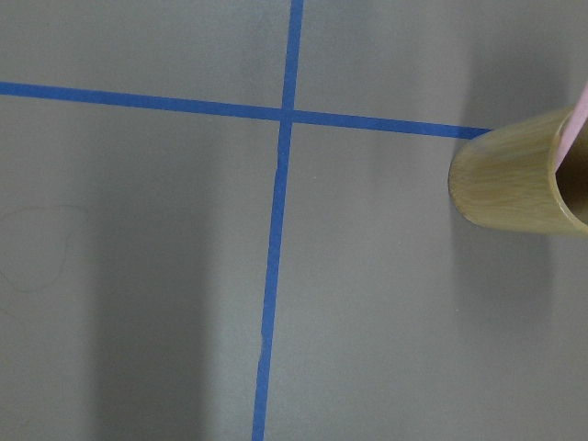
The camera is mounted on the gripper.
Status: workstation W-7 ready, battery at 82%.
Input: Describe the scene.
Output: A plain grey surface is crossed by two thin blue lines. A beige, cup-like object is at the right, partly cut off by the edge of the photo, with something pink at its rim.
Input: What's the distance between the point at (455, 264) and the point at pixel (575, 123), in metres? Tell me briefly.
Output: That's roughly 0.163 m.
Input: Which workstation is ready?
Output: Workstation W-7
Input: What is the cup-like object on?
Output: The cup-like object is on a grey surface.
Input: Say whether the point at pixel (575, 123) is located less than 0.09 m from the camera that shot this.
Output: No
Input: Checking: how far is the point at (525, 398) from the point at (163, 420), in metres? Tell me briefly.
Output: roughly 0.312 m
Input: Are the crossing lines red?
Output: No, the crossing lines are blue.
